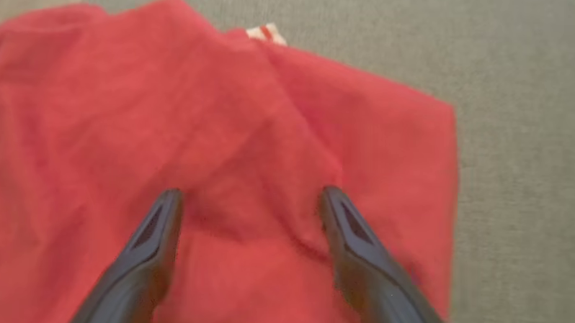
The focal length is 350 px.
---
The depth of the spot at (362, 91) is one hundred thirty-two millimetres.
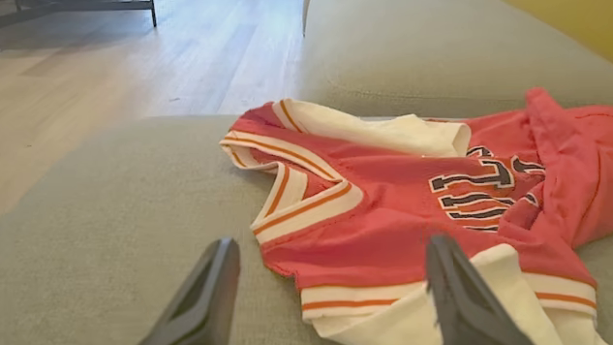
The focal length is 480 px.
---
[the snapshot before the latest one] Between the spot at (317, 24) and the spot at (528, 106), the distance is one hundred nine millimetres.
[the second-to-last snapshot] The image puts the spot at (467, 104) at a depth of one hundred seventy-two millimetres.
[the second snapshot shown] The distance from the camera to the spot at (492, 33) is nine hundred five millimetres.
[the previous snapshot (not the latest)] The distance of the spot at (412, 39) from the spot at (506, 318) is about one hundred thirty-one millimetres.
